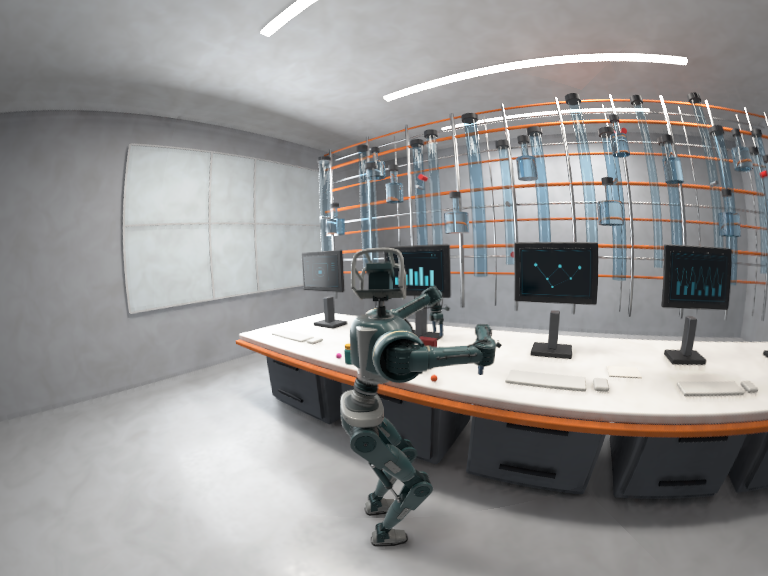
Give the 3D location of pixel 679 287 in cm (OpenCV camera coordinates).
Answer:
(184.3, -0.3, 116.2)

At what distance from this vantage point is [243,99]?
3012mm

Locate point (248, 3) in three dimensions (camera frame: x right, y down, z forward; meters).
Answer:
(-1.114, -2.339, 1.400)

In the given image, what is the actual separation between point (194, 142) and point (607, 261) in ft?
22.925

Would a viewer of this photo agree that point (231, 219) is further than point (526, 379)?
Yes

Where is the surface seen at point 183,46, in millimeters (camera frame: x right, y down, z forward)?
(-1938, -2334, 1656)

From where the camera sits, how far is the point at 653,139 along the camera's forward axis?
3174mm

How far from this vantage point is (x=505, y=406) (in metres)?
1.275

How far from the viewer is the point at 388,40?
220.6 cm

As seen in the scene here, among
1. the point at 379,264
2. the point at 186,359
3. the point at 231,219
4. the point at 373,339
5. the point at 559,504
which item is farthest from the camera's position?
the point at 231,219

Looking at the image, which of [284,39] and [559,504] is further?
[284,39]

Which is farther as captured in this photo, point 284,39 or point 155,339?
point 155,339

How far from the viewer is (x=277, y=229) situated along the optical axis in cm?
468.7

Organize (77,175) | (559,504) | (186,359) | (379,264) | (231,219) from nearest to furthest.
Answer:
1. (379,264)
2. (559,504)
3. (77,175)
4. (186,359)
5. (231,219)

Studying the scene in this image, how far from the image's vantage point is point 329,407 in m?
2.411

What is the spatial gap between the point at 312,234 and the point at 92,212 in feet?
12.585

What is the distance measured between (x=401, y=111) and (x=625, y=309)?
16.712 feet

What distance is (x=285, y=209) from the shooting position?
188.77 inches

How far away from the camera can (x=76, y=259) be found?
210.4 centimetres

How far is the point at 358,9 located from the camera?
1.718m

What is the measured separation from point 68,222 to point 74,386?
199.8cm

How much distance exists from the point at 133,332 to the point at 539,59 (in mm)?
5899

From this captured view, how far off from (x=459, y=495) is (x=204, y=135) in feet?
16.993
